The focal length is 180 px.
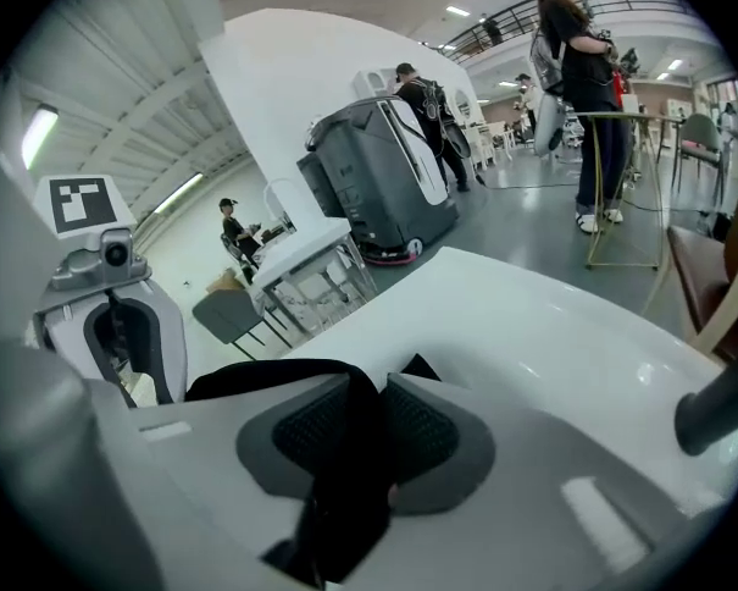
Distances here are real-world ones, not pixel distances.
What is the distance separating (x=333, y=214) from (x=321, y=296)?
761 millimetres

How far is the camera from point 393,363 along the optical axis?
0.653 feet

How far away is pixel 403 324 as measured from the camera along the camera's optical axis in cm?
22.8

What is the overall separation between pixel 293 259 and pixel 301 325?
342mm

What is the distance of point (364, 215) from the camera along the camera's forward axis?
1190 mm

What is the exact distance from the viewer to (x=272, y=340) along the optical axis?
1.82 meters

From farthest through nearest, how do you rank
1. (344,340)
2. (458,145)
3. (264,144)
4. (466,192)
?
(466,192) → (458,145) → (264,144) → (344,340)

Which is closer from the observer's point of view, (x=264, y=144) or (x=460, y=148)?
(x=264, y=144)

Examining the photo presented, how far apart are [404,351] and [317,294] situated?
159.8 cm

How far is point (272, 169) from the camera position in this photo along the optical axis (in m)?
1.13

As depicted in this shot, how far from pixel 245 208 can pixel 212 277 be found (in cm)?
186.5

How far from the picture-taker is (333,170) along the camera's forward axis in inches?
43.33

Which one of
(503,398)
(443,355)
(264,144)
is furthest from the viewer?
(264,144)

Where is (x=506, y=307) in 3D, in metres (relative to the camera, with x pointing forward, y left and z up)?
(0.165, -0.142, -0.013)

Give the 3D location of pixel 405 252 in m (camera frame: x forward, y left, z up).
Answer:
(1.193, -0.244, 0.288)

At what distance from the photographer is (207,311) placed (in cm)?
106.7

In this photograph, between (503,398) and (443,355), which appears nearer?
(503,398)

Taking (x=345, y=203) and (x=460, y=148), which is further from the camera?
(x=460, y=148)

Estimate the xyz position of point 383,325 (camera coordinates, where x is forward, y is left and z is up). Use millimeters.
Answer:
(241, -19, -39)

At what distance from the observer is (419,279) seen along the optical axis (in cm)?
27.4

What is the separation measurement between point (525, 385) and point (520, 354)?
1.06 inches

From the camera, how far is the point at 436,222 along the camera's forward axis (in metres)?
1.23

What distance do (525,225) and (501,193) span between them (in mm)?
801
